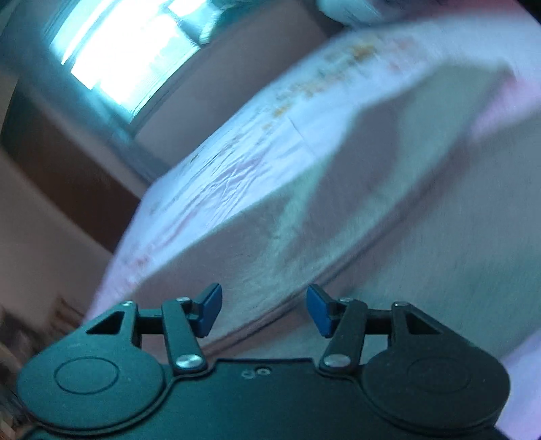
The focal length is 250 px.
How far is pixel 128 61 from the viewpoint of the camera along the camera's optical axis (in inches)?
50.70

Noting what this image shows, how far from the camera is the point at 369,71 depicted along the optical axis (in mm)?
439

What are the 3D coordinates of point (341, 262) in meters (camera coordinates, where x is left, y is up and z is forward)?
(-0.066, -0.028, 0.220)

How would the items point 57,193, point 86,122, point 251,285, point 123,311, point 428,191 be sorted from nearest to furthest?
point 123,311, point 428,191, point 251,285, point 86,122, point 57,193

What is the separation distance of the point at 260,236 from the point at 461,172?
24.6 cm

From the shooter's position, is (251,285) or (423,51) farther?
(423,51)

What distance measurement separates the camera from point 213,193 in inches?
21.78

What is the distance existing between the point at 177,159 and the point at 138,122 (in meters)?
0.41

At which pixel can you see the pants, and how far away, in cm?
[389, 190], 22.9 cm

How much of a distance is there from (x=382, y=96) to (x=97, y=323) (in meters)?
0.45

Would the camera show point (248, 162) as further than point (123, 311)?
Yes

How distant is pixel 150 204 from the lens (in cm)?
108.5

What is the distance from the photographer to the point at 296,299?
228 mm

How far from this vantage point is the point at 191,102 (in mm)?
1461

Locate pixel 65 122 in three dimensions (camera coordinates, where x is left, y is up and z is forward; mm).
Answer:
(1581, 855, 1338)

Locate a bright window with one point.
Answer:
(128, 58)

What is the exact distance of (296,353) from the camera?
191 mm

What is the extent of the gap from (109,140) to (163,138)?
409 millimetres

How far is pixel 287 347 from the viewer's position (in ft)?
0.66

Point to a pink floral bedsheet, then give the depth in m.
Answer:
[237, 159], 0.594 m
